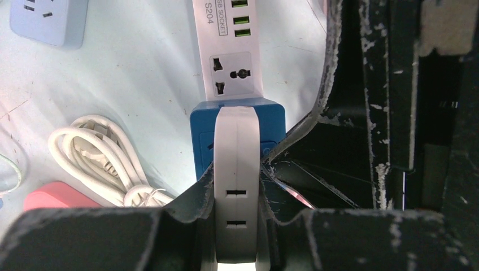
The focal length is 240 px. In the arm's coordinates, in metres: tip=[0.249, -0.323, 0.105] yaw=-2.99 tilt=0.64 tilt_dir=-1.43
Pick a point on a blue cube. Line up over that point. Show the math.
Blue cube: pixel (203, 130)
Spot straight below the gripper: (238, 166)
Offset right in the picture ≈ -0.021 m
Offset up in the picture ≈ 0.022 m
Picture right, in the arm's axes = (cos(yaw), sin(yaw)) = (cos(-2.99), sin(-2.99)) = (-0.989, -0.151)
Picture up, in the arm's axes = (-sin(yaw), cos(yaw)) = (0.151, -0.989)
Move = offset right * picture right + offset up * picture up = -0.021 * (-0.989, -0.151) + 0.022 * (0.151, -0.989) = (0.024, -0.019) m
New position = tip + move = (0.249, -0.323) + (0.024, -0.019) = (0.273, -0.342) m
Distance to move = sqrt(0.024^2 + (-0.019)^2) = 0.031 m
Lined up before the move (within 0.02 m)? 0.031 >= 0.02, so no
